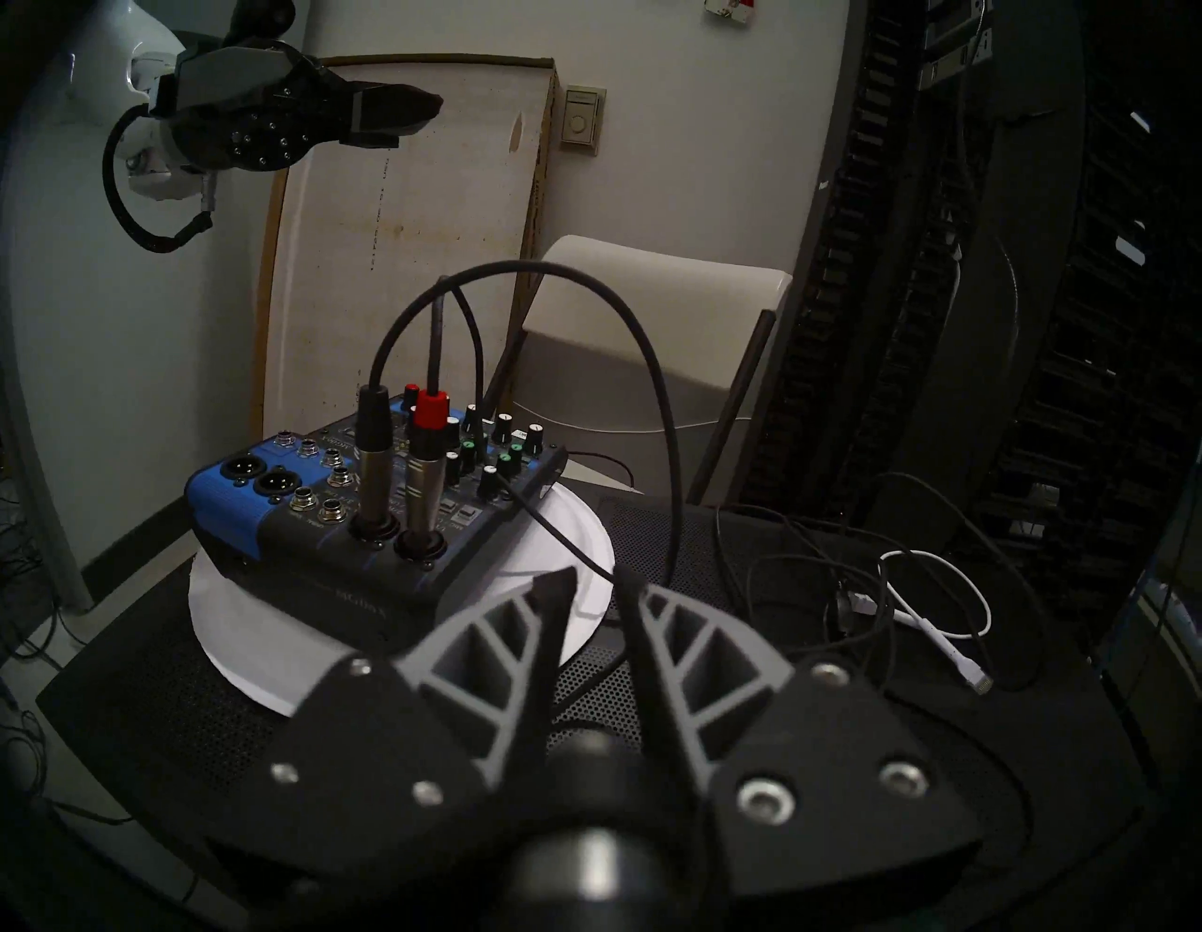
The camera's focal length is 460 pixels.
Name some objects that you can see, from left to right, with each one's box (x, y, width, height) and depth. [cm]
- blue black audio mixer: [186, 396, 381, 257]; 19.0 cm
- white round plate: [189, 484, 425, 232]; 19.2 cm
- beige wall switch: [561, 85, 45, 70]; 92.6 cm
- white USB cable: [849, 551, 144, 144]; 24.1 cm

